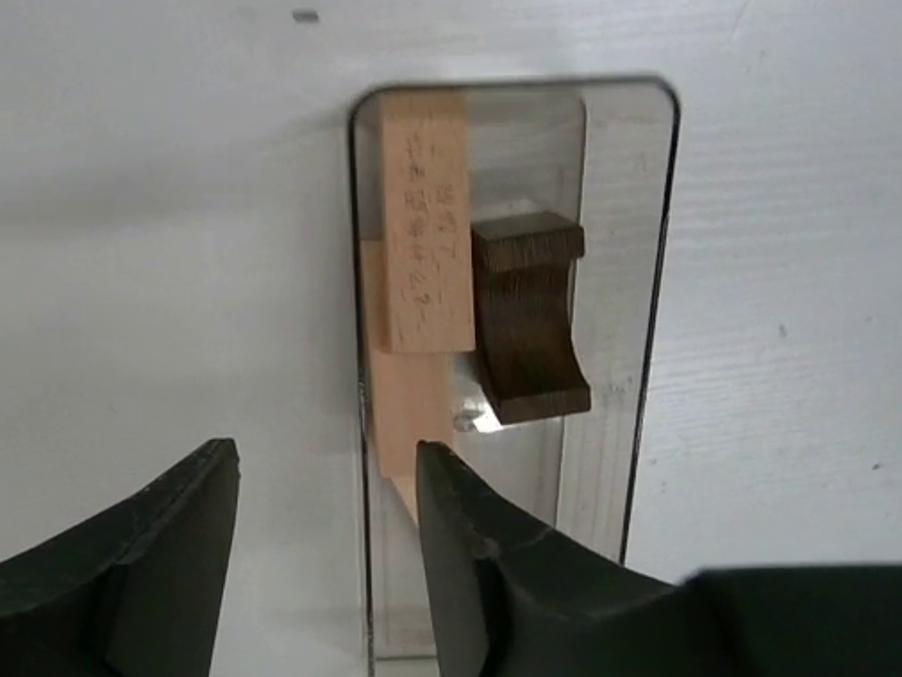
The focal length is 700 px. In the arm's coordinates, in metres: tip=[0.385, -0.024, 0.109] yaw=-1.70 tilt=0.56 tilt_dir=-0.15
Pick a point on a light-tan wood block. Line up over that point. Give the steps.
Light-tan wood block: pixel (424, 134)
Spot straight below the gripper: (328, 334)
Error right in the image ≈ 0.028 m
Error up in the image ≈ 0.064 m
Image right, in the arm's axes = (cos(yaw), sin(yaw)) = (cos(-1.70), sin(-1.70)) = (-0.129, -0.992)
Image up, in the arm's axes = (-sin(yaw), cos(yaw)) = (0.992, -0.129)
Move = error right × image right + error up × image up = 0.028 × (-0.129, -0.992) + 0.064 × (0.992, -0.129) = (0.060, -0.036) m
New position = tip + move = (0.385, -0.024) + (0.060, -0.036) = (0.445, -0.060) m
Length of the move = √(0.060² + (-0.036)²) = 0.070 m
Lined up to begin with (within 0.02 m)? 0.070 ≥ 0.02, so no
